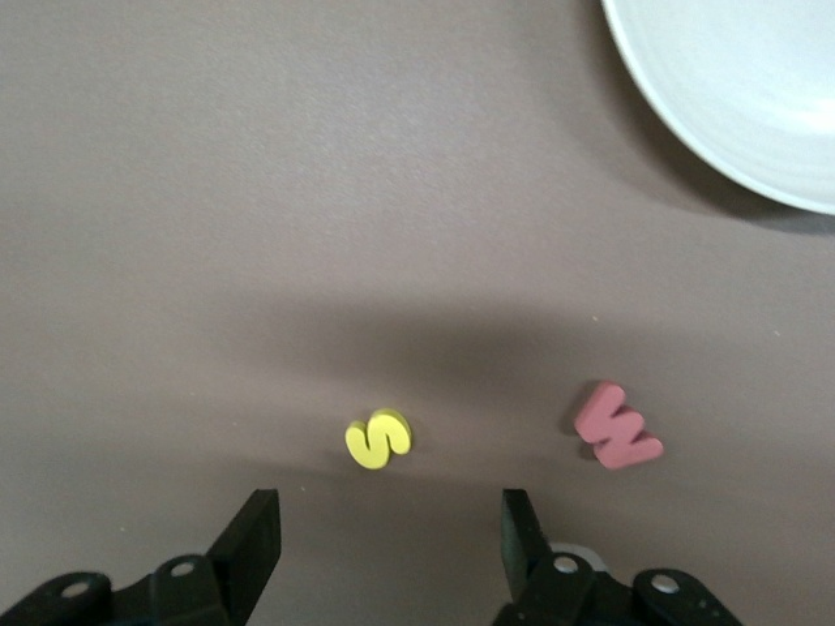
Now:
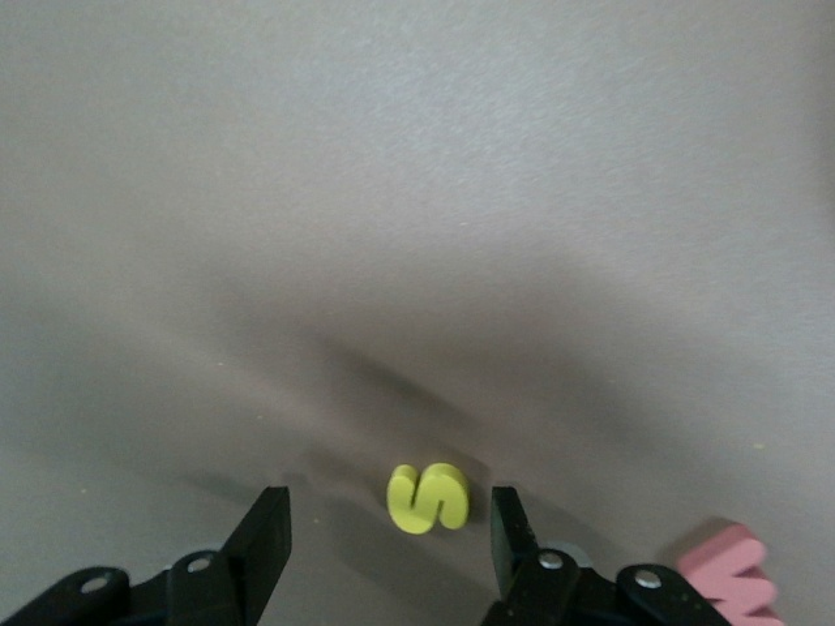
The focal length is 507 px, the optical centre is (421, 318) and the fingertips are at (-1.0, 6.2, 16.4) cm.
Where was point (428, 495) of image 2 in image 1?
[376, 433]
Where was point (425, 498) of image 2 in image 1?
[375, 437]
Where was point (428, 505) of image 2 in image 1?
[380, 443]
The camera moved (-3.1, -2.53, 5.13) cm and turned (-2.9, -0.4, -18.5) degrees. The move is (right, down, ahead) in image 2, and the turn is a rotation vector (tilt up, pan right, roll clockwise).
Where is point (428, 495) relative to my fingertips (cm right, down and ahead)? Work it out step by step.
In image 1: (376, 433)
Lens distortion: small
Without the rotation = (376, 433) rotated by (2.9, 0.4, 18.5) degrees = (350, 387)
Parallax in y = 387 - 495 = -108 px
Pixels from centre = 387 - 318 = 69 px
Depth = (focal length · move down - pixels from centre · move ahead) / parallax = (507 · (-2.53) - 69 · 5.13) / (-108) = (-1282.71 - 353.97) / (-108) = -1636.68 / (-108) = 15.2 cm
Right of the camera = (x - centre x) · depth / focal length = (428 - 421) · 15.2 / 507 = 0.2 cm
Down from the camera = (y - centre y) · depth / focal length = (495 - 318) · 15.2 / 507 = 5.3 cm
From the fingertips = (right, down, depth) - fingertips = (0.2, 5.3, 15.2) - (-1.0, 6.2, 16.4) = (1.2, -0.9, -1.2) cm
Between the fingers? maybe
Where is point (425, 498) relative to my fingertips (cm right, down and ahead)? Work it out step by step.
In image 1: (375, 437)
Lens distortion: small
Without the rotation = (375, 437) rotated by (2.9, 0.4, 18.5) degrees = (348, 391)
Parallax in y = 391 - 498 = -107 px
Pixels from centre = 391 - 318 = 73 px
Depth = (focal length · move down - pixels from centre · move ahead) / parallax = (507 · (-2.53) - 73 · 5.13) / (-107) = (-1282.71 - 374.49) / (-107) = -1657.2 / (-107) = 15.5 cm
Right of the camera = (x - centre x) · depth / focal length = (425 - 421) · 15.5 / 507 = 0.1 cm
Down from the camera = (y - centre y) · depth / focal length = (498 - 318) · 15.5 / 507 = 5.5 cm
From the fingertips = (right, down, depth) - fingertips = (0.1, 5.5, 15.5) - (-1.0, 6.2, 16.4) = (1.1, -0.7, -0.9) cm
Between the fingers? yes
